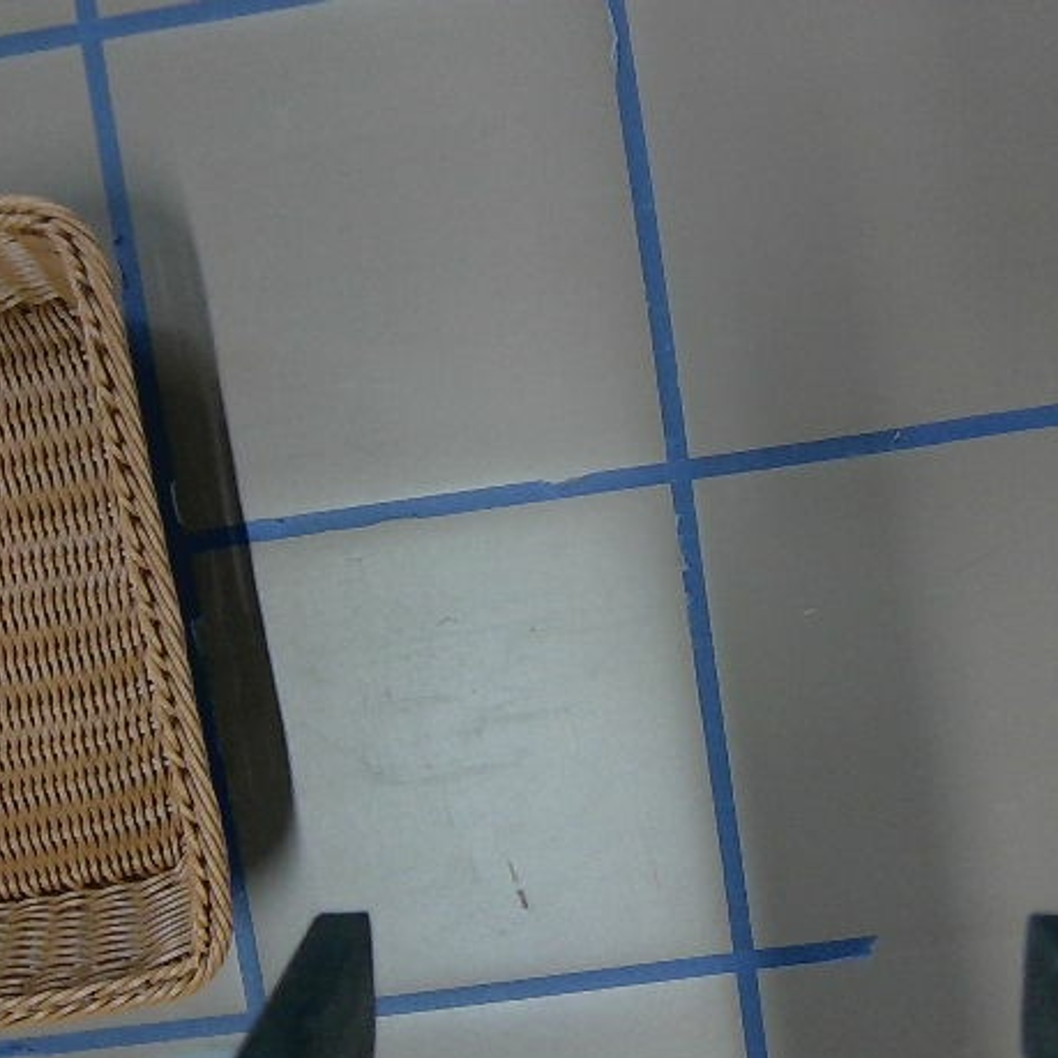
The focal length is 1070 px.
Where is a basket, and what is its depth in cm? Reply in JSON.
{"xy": [5, 579], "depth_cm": 49.5}
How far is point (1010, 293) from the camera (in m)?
0.484
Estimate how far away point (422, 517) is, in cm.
50.1
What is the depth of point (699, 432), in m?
0.494
